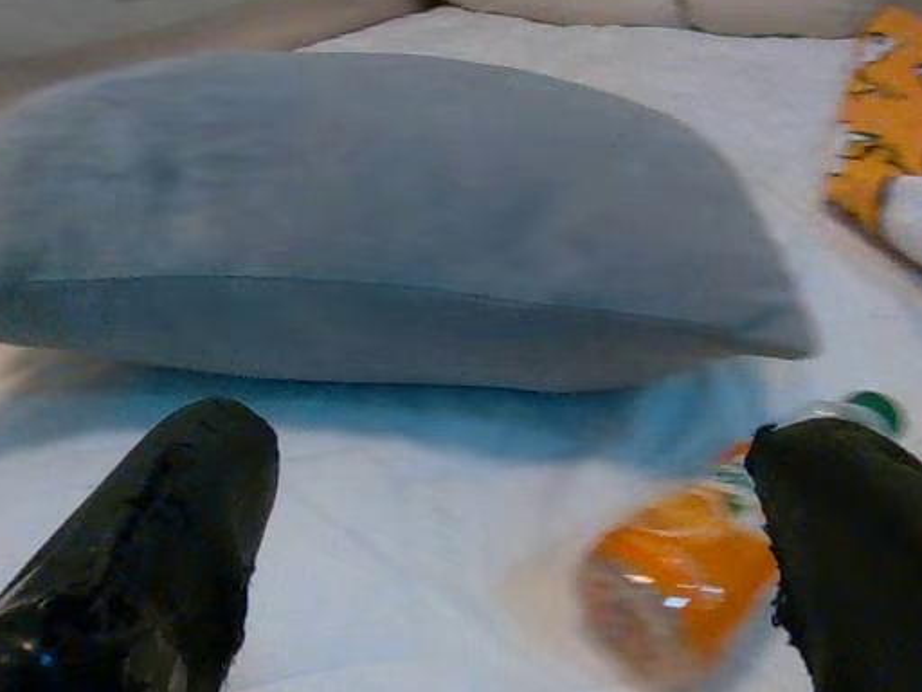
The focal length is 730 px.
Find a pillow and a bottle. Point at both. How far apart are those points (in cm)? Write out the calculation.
Pillow: at (335, 217), depth ≈ 29.8 cm
Bottle: at (674, 581), depth ≈ 24.5 cm
Gap across the image ≈ 18.1 cm
Depth gap = 29.8 − 24.5 = 5.3 cm
Straight-line distance = √(gap across the image² + depth gap²) = √(18.1² + 5.3²) = 18.9 cm
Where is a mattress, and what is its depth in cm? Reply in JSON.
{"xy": [418, 667], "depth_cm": 27.5}
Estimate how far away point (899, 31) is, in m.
0.899
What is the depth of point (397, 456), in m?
0.357
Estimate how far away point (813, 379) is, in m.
0.393
